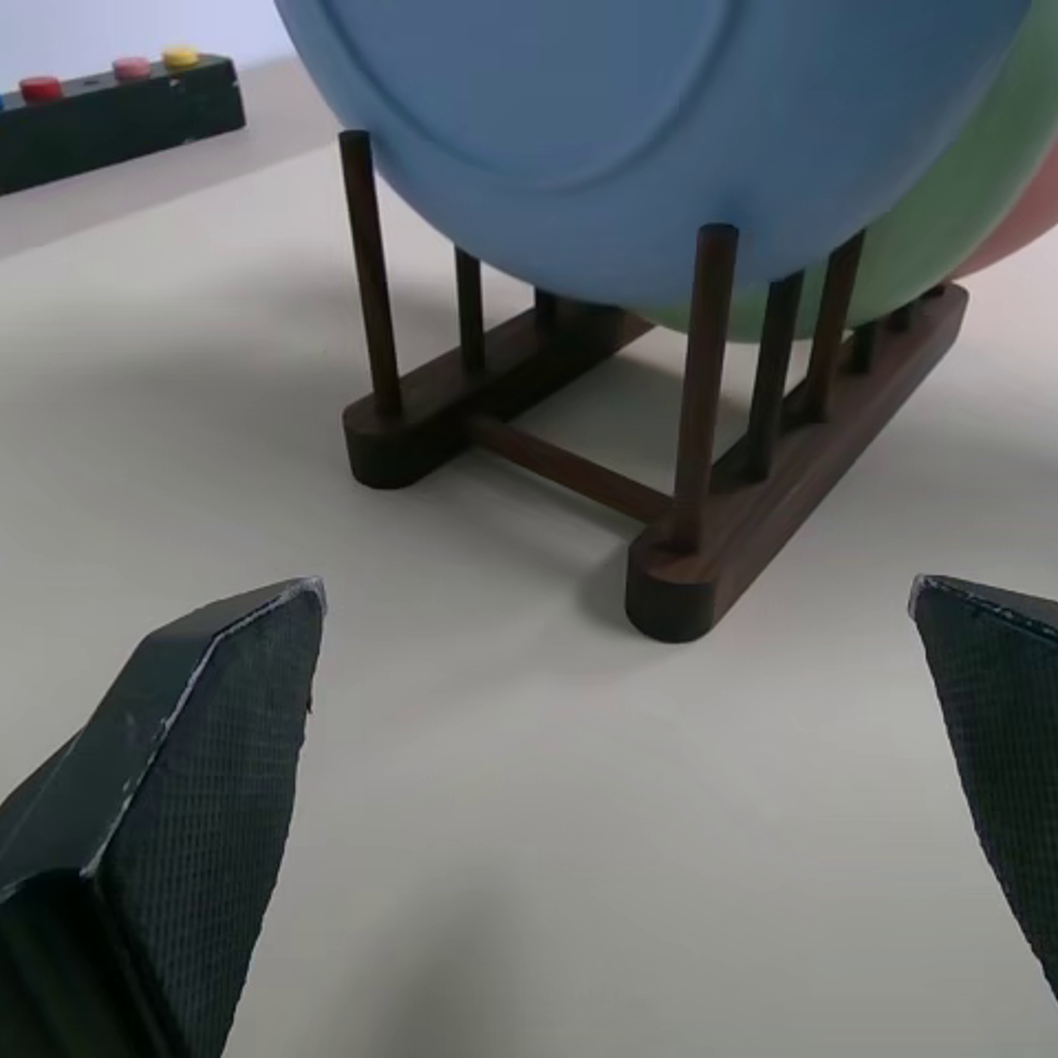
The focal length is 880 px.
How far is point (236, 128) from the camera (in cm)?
59.5
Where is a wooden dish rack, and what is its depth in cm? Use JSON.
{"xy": [699, 441], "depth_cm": 20.0}
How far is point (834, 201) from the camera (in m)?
0.170
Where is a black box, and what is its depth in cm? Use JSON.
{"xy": [93, 117], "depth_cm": 51.5}
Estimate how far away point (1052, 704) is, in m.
0.075
